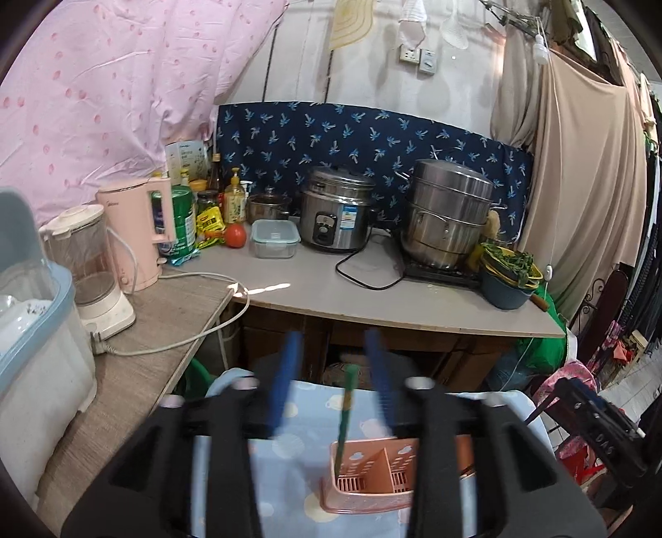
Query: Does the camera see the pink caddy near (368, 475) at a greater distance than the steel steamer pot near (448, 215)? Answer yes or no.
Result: no
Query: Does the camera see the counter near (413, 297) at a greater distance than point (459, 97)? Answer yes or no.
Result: no
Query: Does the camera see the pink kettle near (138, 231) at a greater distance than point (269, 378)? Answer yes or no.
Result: yes
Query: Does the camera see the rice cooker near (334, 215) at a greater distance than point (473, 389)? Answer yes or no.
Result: no
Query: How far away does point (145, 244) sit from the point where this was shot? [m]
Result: roughly 0.455 m
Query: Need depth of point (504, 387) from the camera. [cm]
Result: roughly 84.0 cm
